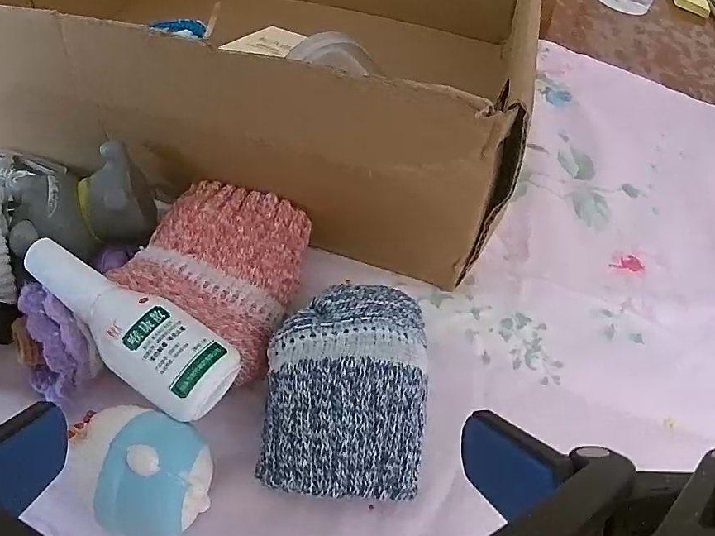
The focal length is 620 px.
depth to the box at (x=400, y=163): 0.214 m
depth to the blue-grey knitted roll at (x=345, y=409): 0.198 m
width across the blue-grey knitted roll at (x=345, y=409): 0.055 m
